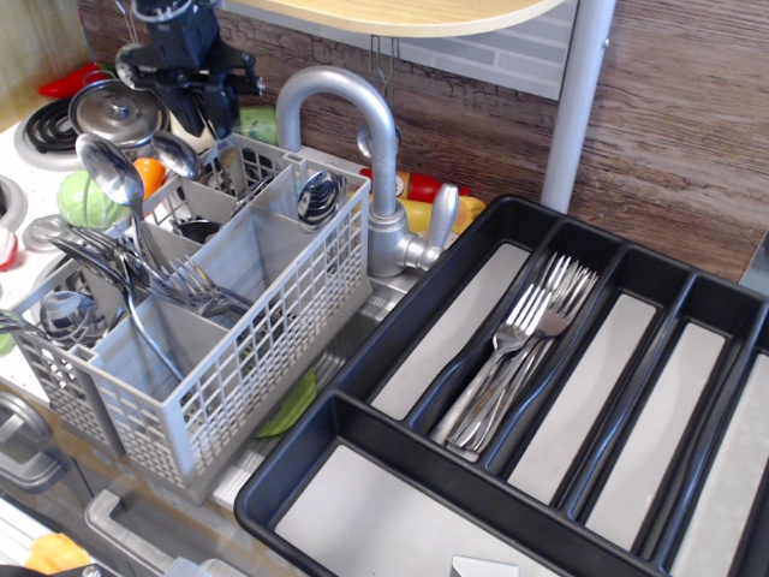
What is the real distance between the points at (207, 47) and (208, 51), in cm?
0.3
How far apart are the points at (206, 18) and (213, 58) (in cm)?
2.8
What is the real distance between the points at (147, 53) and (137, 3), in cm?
5.5
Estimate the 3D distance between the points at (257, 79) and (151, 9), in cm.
8.3
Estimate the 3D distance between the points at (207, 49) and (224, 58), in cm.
1.7
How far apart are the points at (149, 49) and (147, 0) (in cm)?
6.0
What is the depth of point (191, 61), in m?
0.50
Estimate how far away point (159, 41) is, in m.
0.49
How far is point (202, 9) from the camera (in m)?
0.50
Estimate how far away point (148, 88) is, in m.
0.54
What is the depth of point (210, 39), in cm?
51.6
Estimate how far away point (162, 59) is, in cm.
50.1
